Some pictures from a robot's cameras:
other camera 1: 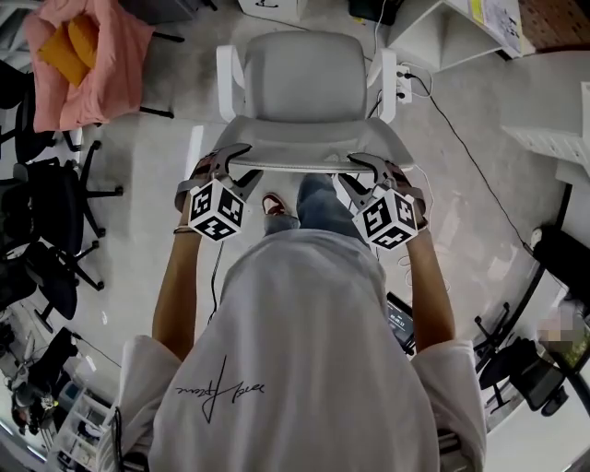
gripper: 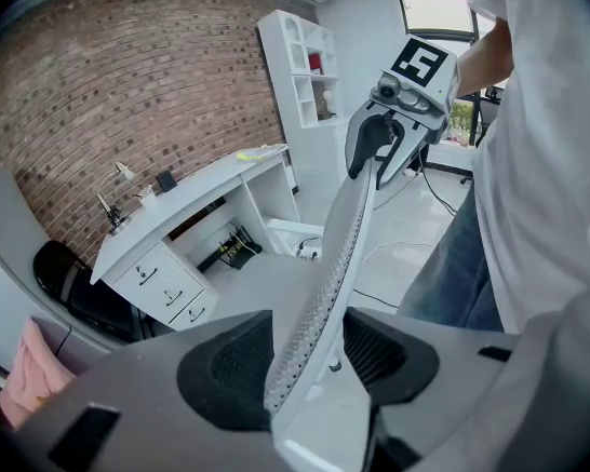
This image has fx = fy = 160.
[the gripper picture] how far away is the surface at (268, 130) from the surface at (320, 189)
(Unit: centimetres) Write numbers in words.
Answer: Eighty-four centimetres.
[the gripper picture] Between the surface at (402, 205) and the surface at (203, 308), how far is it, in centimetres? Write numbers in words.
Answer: One hundred eighty centimetres.
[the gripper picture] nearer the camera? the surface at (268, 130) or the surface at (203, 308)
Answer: The surface at (203, 308).
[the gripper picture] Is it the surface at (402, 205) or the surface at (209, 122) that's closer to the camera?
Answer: The surface at (209, 122).
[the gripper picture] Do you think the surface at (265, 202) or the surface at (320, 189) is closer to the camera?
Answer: The surface at (265, 202).
